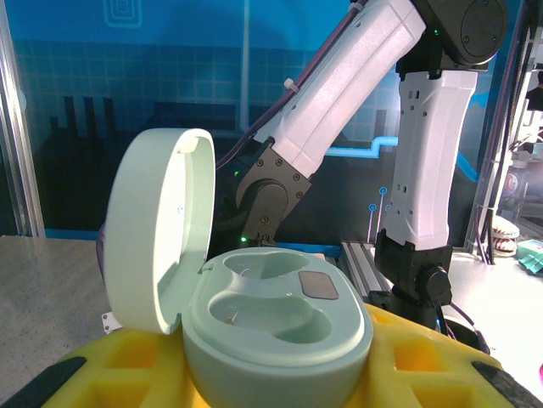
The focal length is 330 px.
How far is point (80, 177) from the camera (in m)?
0.751
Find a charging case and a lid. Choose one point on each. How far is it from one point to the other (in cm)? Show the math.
Charging case: pixel (232, 301), depth ≈ 7.0 cm
Lid: pixel (148, 271), depth ≈ 5.3 cm
Offset across the image ≈ 1.5 cm
Depth offset = 7.0 − 5.3 = 1.7 cm
Straight-line distance = √(offset across the image² + depth offset²) = √(1.5² + 1.7²) = 2.3 cm
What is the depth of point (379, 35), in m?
0.291
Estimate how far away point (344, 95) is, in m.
0.299
